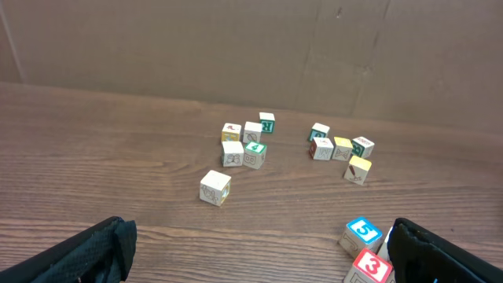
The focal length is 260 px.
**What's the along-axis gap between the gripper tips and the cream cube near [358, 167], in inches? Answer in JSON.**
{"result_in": 10.6}

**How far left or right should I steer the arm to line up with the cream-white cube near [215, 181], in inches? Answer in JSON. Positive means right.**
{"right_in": -1.8}

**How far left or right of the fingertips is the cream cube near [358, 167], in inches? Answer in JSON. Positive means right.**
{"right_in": 6.5}

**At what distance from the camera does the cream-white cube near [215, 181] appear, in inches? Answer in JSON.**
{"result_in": 12.7}

